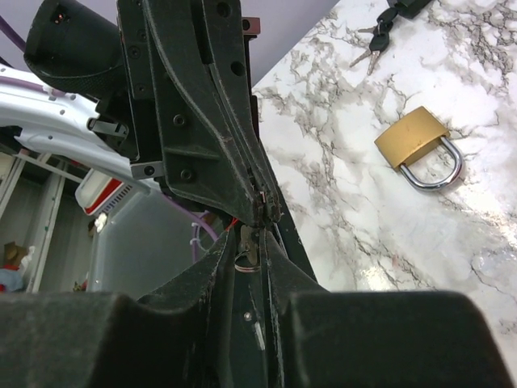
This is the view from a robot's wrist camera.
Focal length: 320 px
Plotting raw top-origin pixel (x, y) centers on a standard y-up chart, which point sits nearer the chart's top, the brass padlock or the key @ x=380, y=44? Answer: The brass padlock.
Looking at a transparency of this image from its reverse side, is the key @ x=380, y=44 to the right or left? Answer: Left.
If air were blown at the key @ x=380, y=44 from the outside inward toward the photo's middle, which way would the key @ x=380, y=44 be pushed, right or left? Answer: Left.
